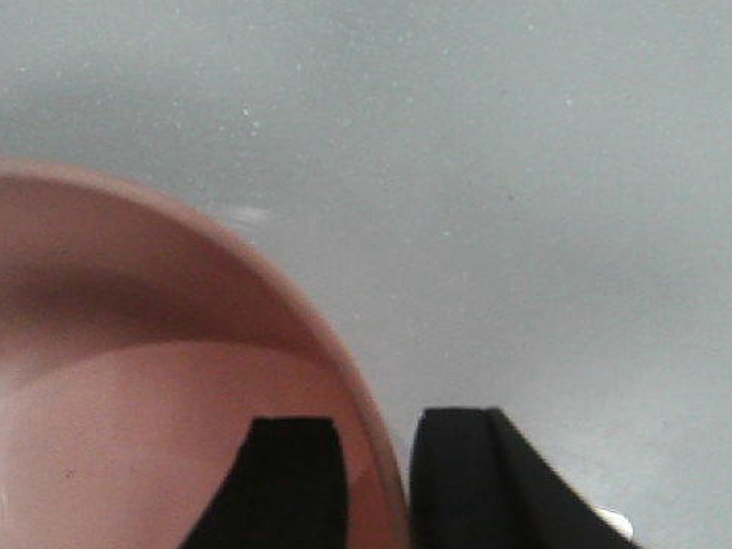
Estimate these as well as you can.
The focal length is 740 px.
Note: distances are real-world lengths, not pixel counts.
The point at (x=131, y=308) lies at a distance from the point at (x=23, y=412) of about three centimetres.
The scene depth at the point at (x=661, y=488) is seventeen centimetres.
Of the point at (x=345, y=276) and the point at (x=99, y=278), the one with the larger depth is the point at (x=345, y=276).
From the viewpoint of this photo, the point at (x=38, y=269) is fifteen centimetres away.
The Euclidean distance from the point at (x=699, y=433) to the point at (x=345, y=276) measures nine centimetres.
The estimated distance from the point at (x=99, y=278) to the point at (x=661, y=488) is thirteen centimetres.
